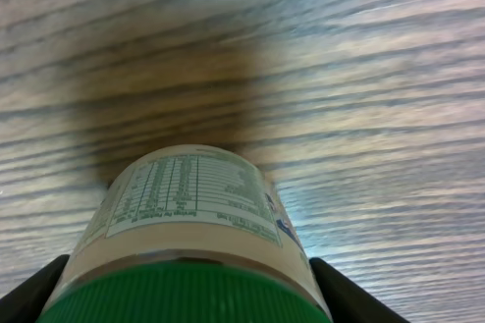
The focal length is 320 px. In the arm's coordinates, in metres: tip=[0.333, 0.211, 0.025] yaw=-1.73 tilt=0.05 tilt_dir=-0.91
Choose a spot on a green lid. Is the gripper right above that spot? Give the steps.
Green lid: at (188, 298)
Spot straight below the gripper: (197, 215)
Gap right in the picture ≈ -0.002 m
Gap up in the picture ≈ 0.025 m (measured parallel to the ground, though from here the point appears below the landing spot)
Picture right, in the arm's axes = (cos(yaw), sin(yaw)) = (cos(-1.73), sin(-1.73)) = (-0.159, -0.987)
Picture up, in the arm's axes = (-sin(yaw), cos(yaw)) = (0.987, -0.159)
Move = gap right × picture right + gap up × picture up = -0.002 × (-0.159, -0.987) + 0.025 × (0.987, -0.159) = (0.025, -0.002) m
Target = tip + move = (0.333, 0.211) + (0.025, -0.002) = (0.358, 0.209) m
Length of the move = √(0.025² + (-0.002)²) = 0.025 m
Lined up (within 0.02 m)? 0.025 ≥ 0.02, so no
